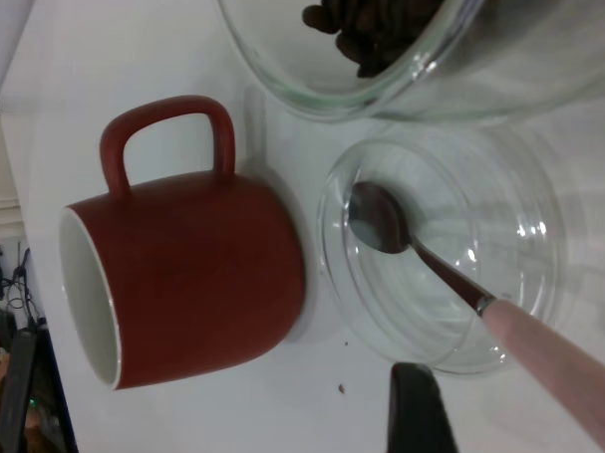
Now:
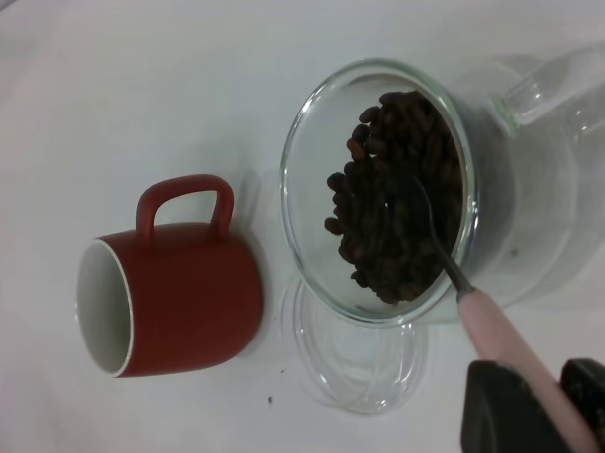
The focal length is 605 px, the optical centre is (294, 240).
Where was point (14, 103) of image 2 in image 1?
[34, 142]
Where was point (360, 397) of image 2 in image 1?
[459, 347]
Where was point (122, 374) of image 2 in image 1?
[121, 383]
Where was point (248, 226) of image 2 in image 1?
[264, 161]
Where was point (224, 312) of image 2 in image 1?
[246, 272]
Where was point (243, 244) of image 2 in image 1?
[263, 188]
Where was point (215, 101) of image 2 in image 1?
[195, 21]
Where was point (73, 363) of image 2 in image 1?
[137, 407]
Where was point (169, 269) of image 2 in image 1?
[156, 224]
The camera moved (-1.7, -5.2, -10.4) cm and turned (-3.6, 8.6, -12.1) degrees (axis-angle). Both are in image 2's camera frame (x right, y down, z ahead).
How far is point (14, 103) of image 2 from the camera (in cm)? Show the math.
In image 1: (34, 142)
Lens distortion: small
Without the rotation = (34, 142) rotated by (3.6, -8.6, 12.1) degrees = (-52, 26)
Shift in y = 26 - 103 = -77 px
Pixels from centre = 26 - 240 = -214 px
Depth = (focal length * move down - pixels from centre * move ahead) / shift = (605 * (-5.2) - (-214) * (-10.4)) / (-77) = (-3146 - 2225.6) / (-77) = -5371.6 / (-77) = 69.8 cm
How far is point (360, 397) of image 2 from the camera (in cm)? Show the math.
In image 1: (459, 347)
Lens distortion: small
Without the rotation = (459, 347) rotated by (3.6, -8.6, 12.1) degrees = (343, 328)
Shift in y = 328 - 397 = -69 px
Pixels from centre = 328 - 240 = 88 px
Depth = (focal length * move down - pixels from centre * move ahead) / shift = (605 * (-5.2) - 88 * (-10.4)) / (-69) = (-3146 - (-915.2)) / (-69) = -2230.8 / (-69) = 32.3 cm
